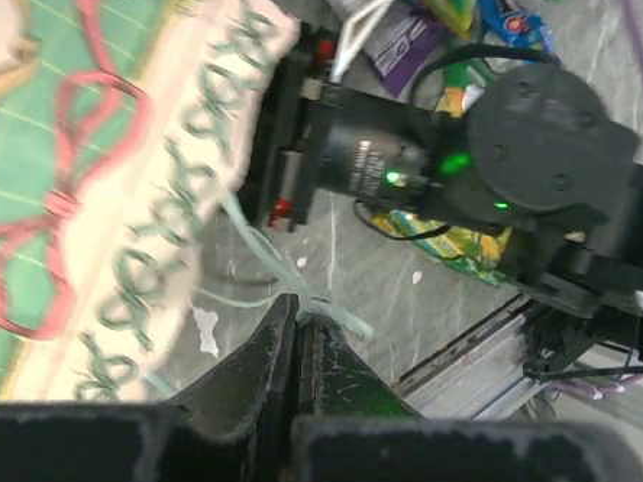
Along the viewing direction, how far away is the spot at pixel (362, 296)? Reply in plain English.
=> From the lens, the spot at pixel (362, 296) is about 44.4 centimeters away.
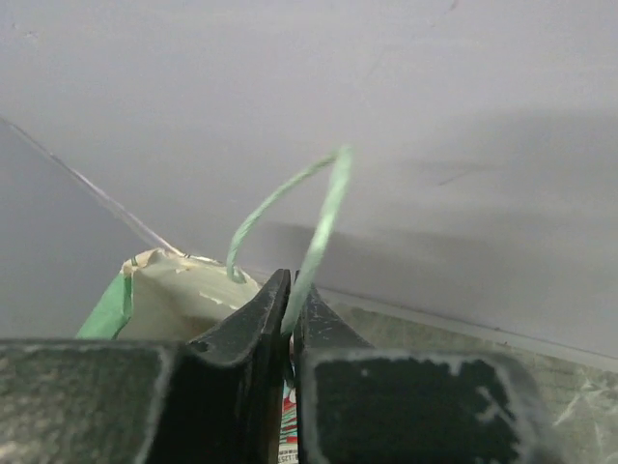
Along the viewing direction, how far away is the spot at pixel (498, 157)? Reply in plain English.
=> From the lens, the spot at pixel (498, 157) is about 16.8 centimeters away.
